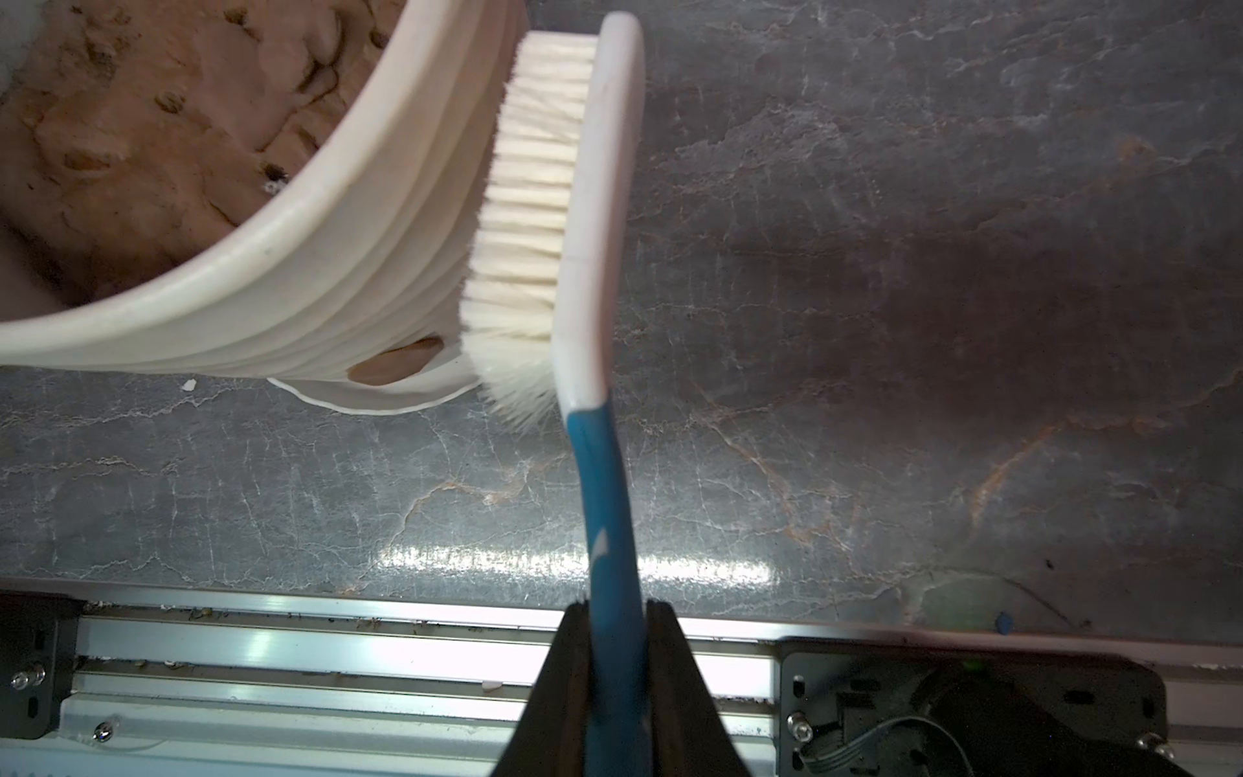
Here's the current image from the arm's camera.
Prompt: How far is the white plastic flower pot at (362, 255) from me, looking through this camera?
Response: Estimated at 10.2 centimeters.

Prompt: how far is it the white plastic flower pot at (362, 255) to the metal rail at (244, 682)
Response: Roughly 28.9 centimeters.

